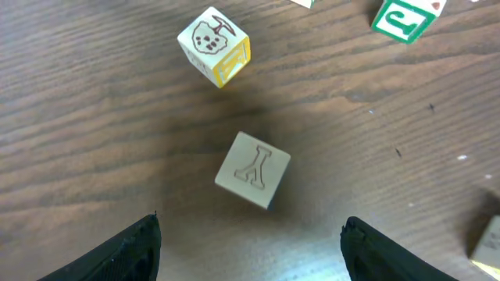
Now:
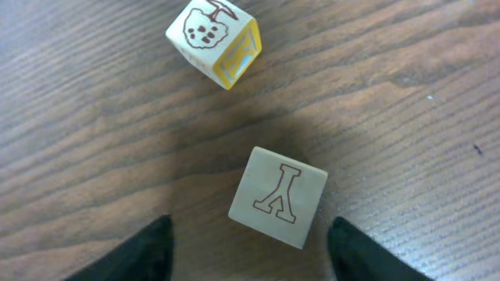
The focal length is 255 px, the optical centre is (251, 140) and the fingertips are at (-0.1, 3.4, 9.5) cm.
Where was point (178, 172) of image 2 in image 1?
[172, 150]
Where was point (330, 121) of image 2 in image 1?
[297, 121]
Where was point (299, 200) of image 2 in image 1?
[268, 173]
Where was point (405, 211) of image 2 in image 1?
[345, 193]
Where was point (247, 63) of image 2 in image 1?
[237, 69]
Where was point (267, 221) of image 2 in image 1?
[244, 187]
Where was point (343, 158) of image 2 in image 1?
[304, 150]
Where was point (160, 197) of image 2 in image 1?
[155, 169]
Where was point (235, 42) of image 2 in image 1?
[232, 52]
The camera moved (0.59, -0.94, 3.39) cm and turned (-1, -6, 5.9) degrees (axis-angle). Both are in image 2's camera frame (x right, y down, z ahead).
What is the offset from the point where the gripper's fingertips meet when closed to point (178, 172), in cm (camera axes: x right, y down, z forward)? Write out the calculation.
In image 1: (172, 150)
Lens distortion: small
Corrected for the turn = (172, 150) rotated by (1, 6, -5.9) degrees = (202, 152)
Parallax in x = 202 − 178 = 24 px
Pixels from centre = 202 − 251 = -49 px
Depth = (focal length × move right − pixels from centre × move ahead) ÷ parallax = (255 × 0.59 − (-49) × 3.39) ÷ 24 = (150.45 − (-166.11)) ÷ 24 = 316.56 ÷ 24 = 13.2 cm
Right of the camera = (x − centre x) × depth ÷ focal length = (178 − 251) × 13.2 ÷ 255 = -3.8 cm
Down from the camera = (y − centre y) × depth ÷ focal length = (172 − 140) × 13.2 ÷ 255 = 1.7 cm
From the fingertips = (right, down, depth) − fingertips = (-3.8, 1.7, 13.2) − (-0.1, 3.4, 9.5) = (-3.7, -1.7, 3.7) cm
If I closed now, would that point be between the fingertips? no
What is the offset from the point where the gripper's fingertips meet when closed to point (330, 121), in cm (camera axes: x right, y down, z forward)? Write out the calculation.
In image 1: (297, 121)
Lens distortion: small
Corrected for the turn = (297, 121) rotated by (1, 6, -5.9) degrees = (323, 110)
Parallax in y = 110 − 121 = -11 px
Pixels from centre = 110 − 140 = -30 px
Depth = (focal length × move down − pixels from centre × move ahead) ÷ parallax = (255 × (-0.94) − (-30) × 3.39) ÷ (-11) = (-239.7 − (-101.7)) ÷ (-11) = -138 ÷ (-11) = 12.5 cm
Right of the camera = (x − centre x) × depth ÷ focal length = (330 − 251) × 12.5 ÷ 255 = 3.9 cm
Down from the camera = (y − centre y) × depth ÷ focal length = (121 − 140) × 12.5 ÷ 255 = -0.9 cm
From the fingertips = (right, down, depth) − fingertips = (3.9, -0.9, 12.5) − (-0.1, 3.4, 9.5) = (4.0, -4.3, 3.0) cm
If I closed now, would that point be between the fingertips? no
